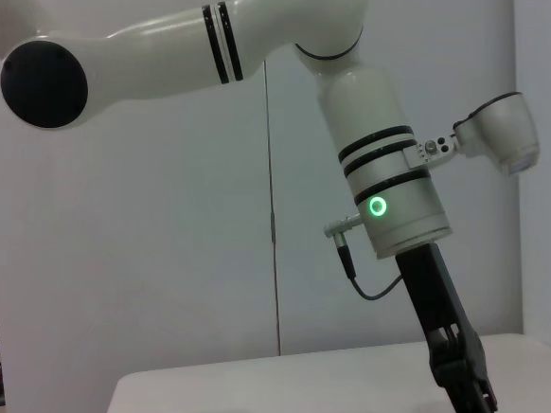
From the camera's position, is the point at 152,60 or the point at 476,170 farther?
the point at 476,170

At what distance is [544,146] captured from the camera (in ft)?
2.562

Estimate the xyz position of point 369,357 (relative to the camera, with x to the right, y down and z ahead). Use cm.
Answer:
(13.0, 20.8, 78.8)

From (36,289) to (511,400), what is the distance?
60.9 centimetres

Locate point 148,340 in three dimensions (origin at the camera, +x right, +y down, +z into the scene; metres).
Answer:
(-0.178, 0.188, 0.812)

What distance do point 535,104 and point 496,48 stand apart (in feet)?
0.333

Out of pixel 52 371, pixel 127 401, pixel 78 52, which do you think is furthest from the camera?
pixel 52 371

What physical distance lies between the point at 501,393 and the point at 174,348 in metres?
0.433

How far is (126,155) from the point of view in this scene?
78.0 centimetres

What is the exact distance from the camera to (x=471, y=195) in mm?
847

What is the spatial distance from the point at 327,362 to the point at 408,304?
6.41 inches

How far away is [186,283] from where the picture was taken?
0.810 metres

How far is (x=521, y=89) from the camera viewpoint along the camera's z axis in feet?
2.684

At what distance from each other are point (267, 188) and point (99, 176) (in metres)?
0.226

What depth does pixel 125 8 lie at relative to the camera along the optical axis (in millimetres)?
758

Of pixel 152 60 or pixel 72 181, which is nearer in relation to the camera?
pixel 152 60

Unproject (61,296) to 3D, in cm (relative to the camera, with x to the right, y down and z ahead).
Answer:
(-29.0, 12.2, 79.0)

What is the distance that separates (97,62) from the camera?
1.245ft

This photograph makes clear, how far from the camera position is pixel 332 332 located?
84.6cm

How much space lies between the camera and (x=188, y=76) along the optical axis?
1.297ft

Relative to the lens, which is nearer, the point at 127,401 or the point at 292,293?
the point at 127,401

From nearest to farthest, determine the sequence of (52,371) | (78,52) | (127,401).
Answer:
(78,52)
(127,401)
(52,371)

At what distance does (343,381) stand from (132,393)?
10.13 inches
